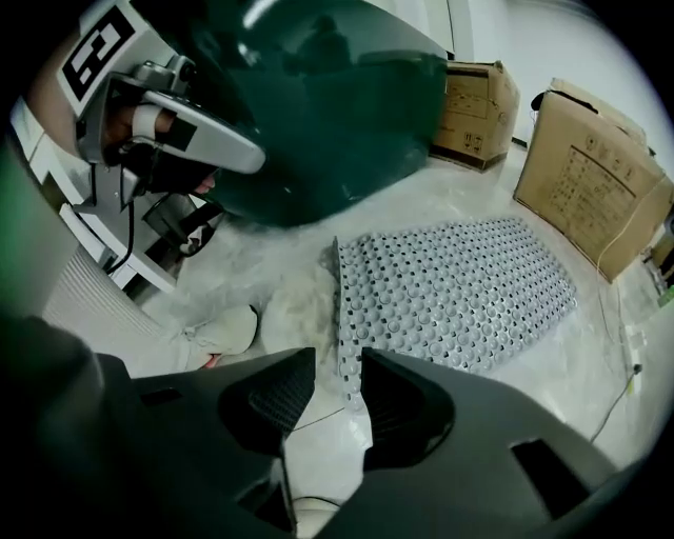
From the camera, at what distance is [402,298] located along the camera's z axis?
0.914 ft

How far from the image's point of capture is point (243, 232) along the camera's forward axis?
1.804 ft

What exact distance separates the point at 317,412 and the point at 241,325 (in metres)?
0.21

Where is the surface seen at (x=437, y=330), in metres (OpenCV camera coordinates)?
(0.164, 0.101, 0.231)

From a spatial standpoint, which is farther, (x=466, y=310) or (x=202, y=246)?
(x=202, y=246)

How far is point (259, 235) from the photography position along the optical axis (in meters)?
0.51

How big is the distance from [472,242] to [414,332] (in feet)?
0.90

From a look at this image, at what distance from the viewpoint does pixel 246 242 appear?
0.50 metres

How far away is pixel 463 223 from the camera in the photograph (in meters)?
0.36

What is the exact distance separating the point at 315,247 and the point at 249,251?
0.759 feet

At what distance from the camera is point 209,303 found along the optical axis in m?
0.37

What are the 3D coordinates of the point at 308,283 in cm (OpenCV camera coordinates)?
(-4.9, 2.3, 25.3)

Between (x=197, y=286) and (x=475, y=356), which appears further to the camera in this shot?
(x=197, y=286)

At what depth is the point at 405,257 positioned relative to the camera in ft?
1.08

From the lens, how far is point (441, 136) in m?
0.60

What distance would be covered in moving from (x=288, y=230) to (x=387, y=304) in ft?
1.24

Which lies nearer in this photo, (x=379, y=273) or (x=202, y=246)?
(x=379, y=273)

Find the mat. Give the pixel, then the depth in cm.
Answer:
(453,290), 26.6 cm
